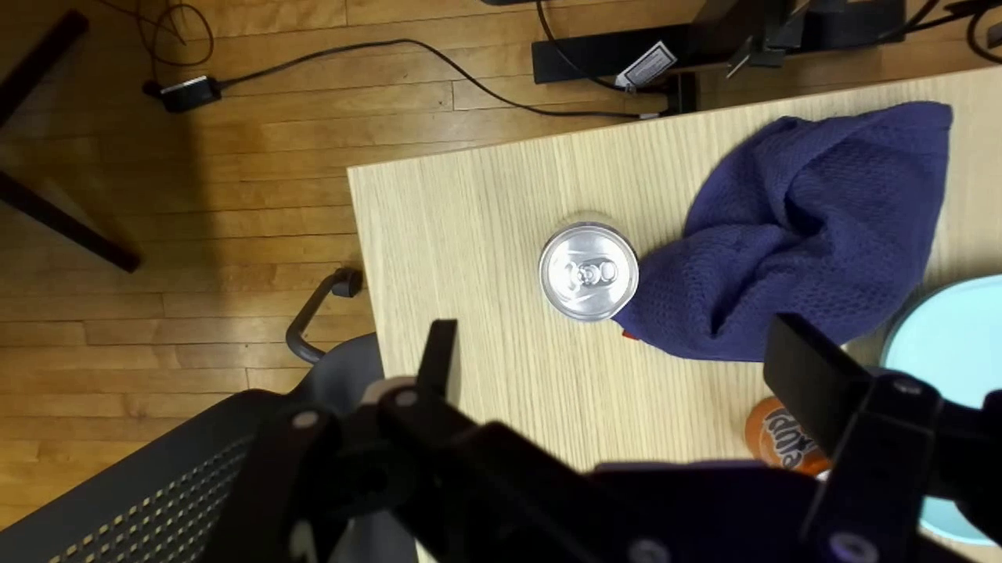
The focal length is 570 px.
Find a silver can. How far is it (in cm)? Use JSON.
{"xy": [589, 272], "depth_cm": 32.7}
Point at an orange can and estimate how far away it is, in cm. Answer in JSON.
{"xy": [780, 444], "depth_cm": 37.9}
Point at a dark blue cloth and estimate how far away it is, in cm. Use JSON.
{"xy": [805, 243], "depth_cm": 35.1}
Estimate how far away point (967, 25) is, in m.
0.948
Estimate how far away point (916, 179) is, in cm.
35.7
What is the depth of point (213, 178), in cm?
119.8
